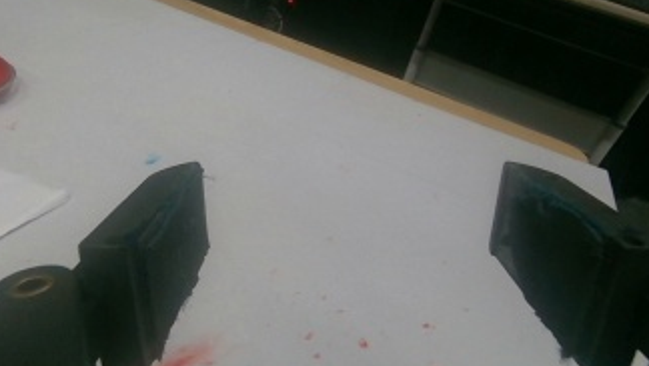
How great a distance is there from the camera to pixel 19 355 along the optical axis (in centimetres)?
5.0

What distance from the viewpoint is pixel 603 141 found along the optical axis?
1592 mm

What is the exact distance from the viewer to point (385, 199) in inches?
12.38

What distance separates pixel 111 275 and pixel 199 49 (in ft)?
1.42

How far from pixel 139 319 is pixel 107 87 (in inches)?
13.19

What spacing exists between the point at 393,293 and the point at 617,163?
1.77 meters

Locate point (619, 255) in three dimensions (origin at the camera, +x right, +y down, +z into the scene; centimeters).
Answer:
(4.4, 1.1, 6.6)

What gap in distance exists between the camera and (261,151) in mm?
328

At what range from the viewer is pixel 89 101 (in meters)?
0.33

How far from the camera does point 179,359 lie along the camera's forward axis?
0.18 m

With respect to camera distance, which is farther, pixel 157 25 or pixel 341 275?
pixel 157 25

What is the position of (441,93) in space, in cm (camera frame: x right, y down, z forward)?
(47.6, -36.7, 177.6)

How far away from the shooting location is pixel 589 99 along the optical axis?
5.169 feet

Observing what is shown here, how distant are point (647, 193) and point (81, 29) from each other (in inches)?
77.64

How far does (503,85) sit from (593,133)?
367 mm

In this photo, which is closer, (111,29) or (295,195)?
(295,195)

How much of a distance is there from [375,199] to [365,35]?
5.279ft

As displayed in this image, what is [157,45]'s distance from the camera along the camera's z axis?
440 millimetres

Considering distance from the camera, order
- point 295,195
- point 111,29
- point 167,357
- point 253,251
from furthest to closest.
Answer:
1. point 111,29
2. point 295,195
3. point 253,251
4. point 167,357

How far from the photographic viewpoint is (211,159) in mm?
305

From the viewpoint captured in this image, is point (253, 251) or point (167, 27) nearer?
point (253, 251)

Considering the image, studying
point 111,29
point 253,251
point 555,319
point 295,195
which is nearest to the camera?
point 555,319

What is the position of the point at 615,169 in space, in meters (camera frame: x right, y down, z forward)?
(1.108, -0.054, 1.667)
